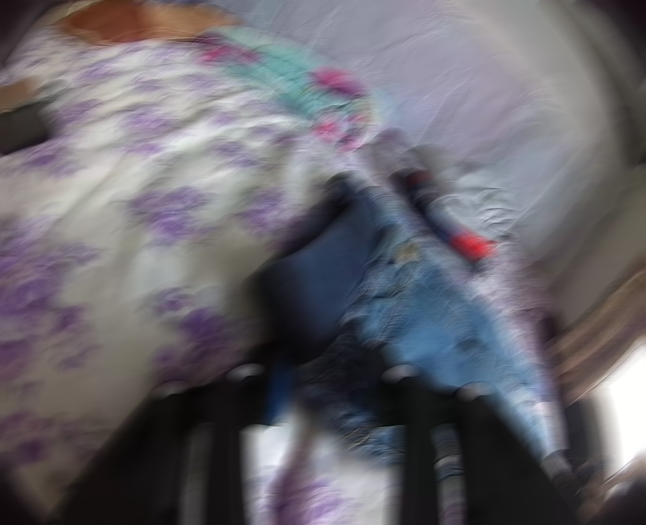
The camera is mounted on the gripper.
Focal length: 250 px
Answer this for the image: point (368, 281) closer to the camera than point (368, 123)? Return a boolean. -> True
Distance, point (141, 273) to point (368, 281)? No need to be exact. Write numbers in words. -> One hundred twenty-one millimetres.
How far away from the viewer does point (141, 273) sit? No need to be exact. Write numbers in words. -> Seventy-nine millimetres.
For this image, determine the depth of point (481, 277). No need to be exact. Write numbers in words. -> Six hundred millimetres.
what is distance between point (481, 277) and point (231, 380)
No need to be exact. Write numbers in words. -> Seven hundred twenty millimetres.
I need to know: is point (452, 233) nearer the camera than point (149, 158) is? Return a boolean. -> False
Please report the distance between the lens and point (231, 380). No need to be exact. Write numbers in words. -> Seventy-one millimetres.
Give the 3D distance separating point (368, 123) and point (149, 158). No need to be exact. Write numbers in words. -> Three hundred sixty-six millimetres.
